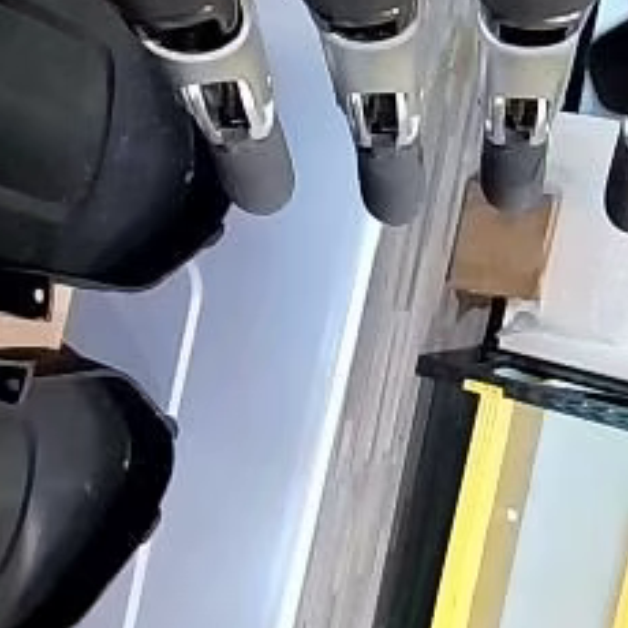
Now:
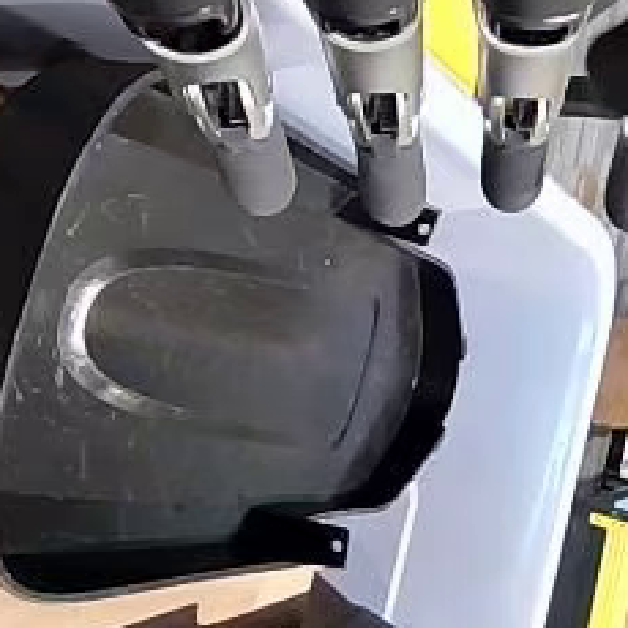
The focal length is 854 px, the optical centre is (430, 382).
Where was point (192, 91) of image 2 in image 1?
on the gripper
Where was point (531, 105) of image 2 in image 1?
on the gripper
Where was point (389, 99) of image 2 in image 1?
on the gripper
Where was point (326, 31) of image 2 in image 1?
on the gripper
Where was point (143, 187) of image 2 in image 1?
out of view
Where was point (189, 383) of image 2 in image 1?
out of view
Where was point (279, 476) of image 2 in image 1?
out of view
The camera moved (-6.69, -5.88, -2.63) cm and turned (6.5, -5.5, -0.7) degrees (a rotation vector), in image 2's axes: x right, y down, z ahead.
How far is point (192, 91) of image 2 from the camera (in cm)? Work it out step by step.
Same point in image 1: it moves with the camera, so can't triangulate
Depth by eye ≈ 13.4 cm
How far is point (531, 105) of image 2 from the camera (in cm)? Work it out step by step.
Same point in image 1: it moves with the camera, so can't triangulate
Depth by eye ≈ 15.2 cm
